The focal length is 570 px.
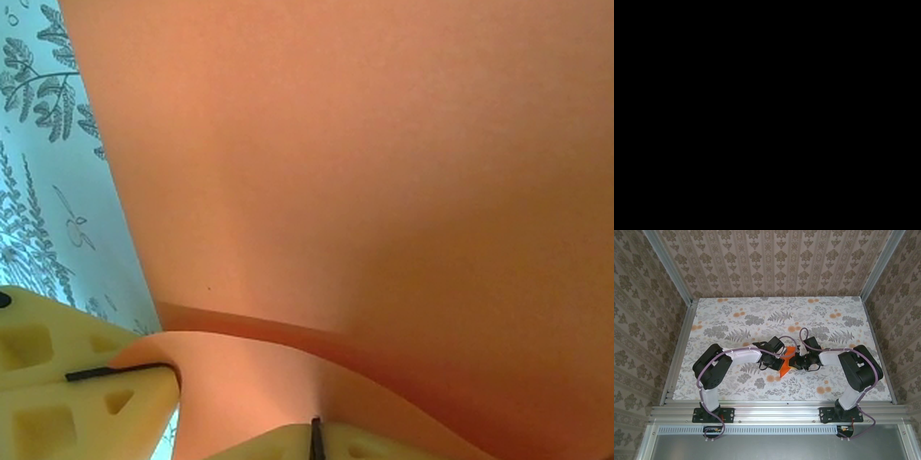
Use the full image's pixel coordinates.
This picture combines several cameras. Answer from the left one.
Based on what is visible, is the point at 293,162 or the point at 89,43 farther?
the point at 89,43

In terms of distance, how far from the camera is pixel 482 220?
0.059 meters

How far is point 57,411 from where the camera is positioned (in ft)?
0.349

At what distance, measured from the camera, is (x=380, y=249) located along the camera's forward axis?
71mm

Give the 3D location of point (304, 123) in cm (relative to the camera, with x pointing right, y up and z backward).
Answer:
(0.0, 1.4, -7.3)

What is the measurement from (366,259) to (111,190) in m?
0.074

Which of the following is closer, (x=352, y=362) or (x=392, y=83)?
(x=392, y=83)

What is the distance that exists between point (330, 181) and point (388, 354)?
0.079ft

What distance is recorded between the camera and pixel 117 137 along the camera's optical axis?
0.369 feet

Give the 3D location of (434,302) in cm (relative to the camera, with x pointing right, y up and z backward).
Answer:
(1.5, -0.9, -6.7)

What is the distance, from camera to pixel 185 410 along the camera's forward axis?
12.6 cm

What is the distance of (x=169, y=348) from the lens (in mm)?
118

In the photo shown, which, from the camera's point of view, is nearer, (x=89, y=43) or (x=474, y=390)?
(x=474, y=390)

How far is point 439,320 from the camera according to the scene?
0.067 m

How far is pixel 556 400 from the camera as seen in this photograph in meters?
0.059

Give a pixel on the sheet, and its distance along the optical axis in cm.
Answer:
(394, 147), 6.4 cm

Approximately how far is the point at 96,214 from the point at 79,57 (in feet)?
0.125

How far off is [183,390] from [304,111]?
0.076 m
